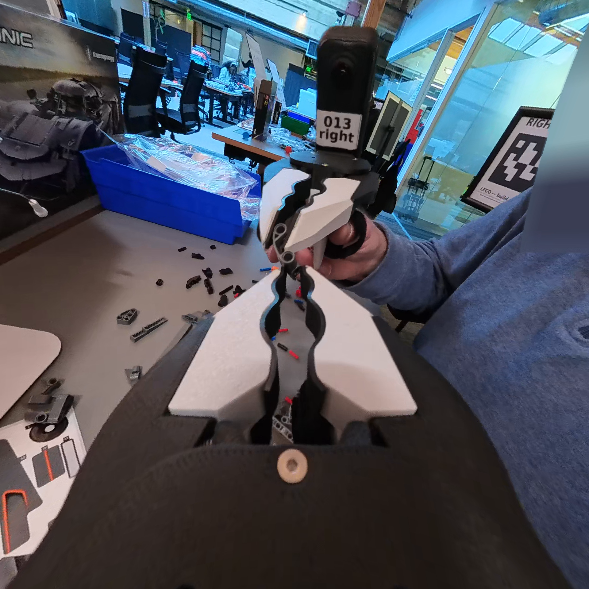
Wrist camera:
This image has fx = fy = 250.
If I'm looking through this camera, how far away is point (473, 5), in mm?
Roughly 3152 mm
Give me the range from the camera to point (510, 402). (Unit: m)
Roughly 0.238 m
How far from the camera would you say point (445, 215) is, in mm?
Roughly 4035 mm
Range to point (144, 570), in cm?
Roughly 3.8 cm
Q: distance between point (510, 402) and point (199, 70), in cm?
Roughly 360.6 cm
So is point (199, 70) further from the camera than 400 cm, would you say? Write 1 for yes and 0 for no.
0
